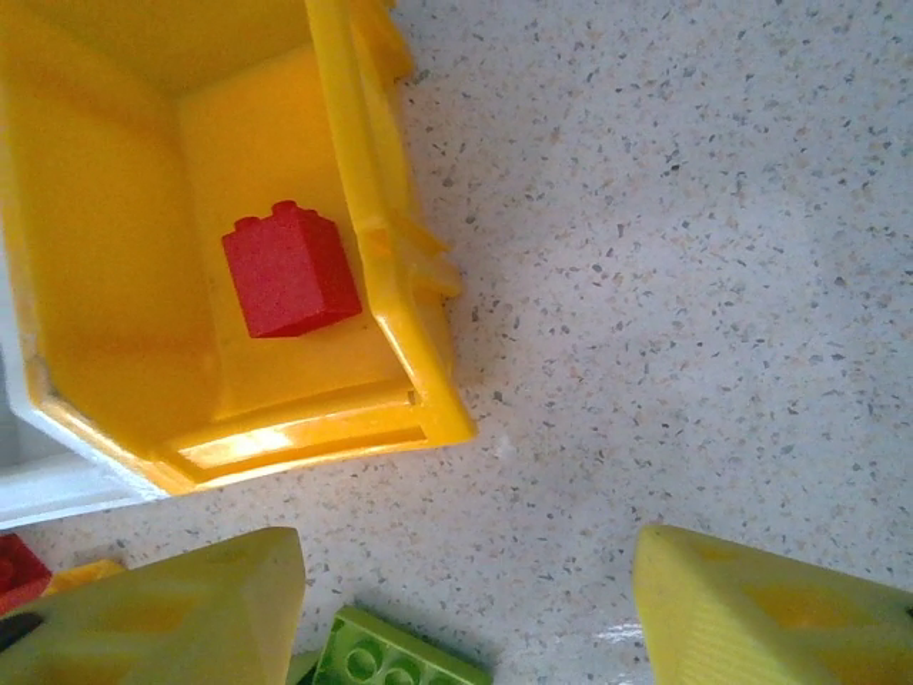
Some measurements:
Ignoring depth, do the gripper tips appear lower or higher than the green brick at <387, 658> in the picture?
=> Higher
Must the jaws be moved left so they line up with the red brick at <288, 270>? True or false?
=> True
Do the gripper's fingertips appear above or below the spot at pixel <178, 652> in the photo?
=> Above
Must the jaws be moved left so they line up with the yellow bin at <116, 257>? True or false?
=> True
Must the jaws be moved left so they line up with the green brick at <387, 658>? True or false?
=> True
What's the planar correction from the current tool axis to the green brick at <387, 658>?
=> Left: 2.9 cm; down: 12.5 cm
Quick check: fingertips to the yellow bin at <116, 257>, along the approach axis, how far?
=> 12.0 cm
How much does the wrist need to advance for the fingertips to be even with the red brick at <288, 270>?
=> 11.6 cm
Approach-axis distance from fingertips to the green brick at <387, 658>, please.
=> 6.8 cm
